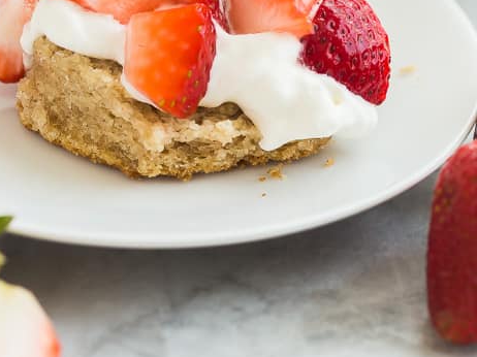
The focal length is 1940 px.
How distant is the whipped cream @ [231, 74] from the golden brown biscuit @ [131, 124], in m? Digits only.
0.025
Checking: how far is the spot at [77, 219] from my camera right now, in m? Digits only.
0.418
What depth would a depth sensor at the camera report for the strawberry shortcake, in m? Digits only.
0.428
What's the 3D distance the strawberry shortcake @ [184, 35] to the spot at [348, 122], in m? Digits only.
0.044
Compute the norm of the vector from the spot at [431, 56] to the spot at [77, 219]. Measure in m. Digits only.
0.110
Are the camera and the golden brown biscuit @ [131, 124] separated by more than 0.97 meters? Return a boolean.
false
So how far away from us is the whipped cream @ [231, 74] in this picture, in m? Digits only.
0.435
